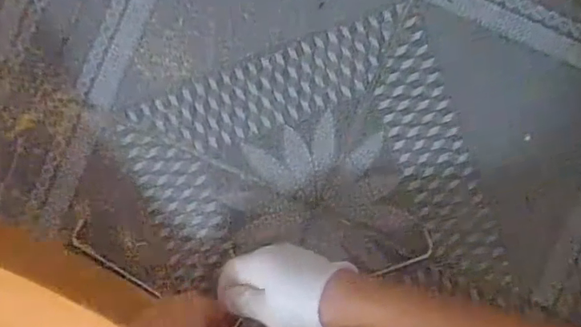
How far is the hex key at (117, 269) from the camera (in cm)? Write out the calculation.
Edges: (78, 219), (154, 297)
True span ≈ 11.0 cm
Span in pixels = √((154 - 78)² + (297 - 219)²) = 109 px
Focal length ≈ 500 px
Distance from the camera = focal length × true span / span in pixels = 500 × 11.0 / 109 = 50.5 cm
